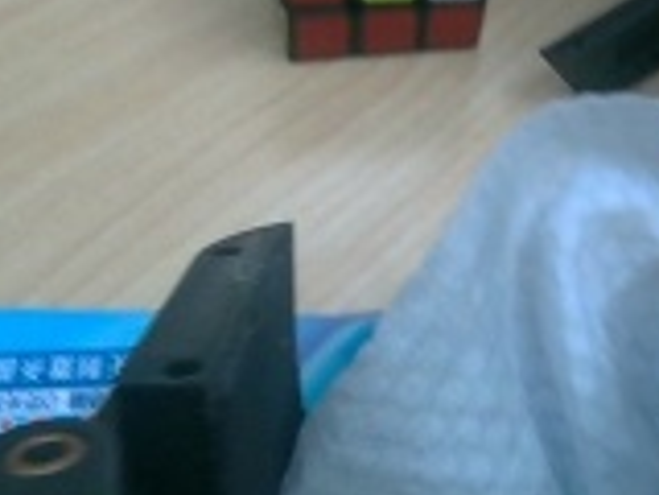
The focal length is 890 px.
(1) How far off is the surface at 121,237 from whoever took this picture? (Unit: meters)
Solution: 0.222 m.
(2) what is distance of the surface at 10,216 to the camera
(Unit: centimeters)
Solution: 22.5 cm.
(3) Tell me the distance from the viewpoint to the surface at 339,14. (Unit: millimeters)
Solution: 242 mm.
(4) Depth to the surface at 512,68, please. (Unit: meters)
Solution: 0.257 m.
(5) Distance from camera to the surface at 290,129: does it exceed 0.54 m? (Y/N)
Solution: N.
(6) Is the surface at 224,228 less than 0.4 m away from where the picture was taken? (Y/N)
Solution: Y.
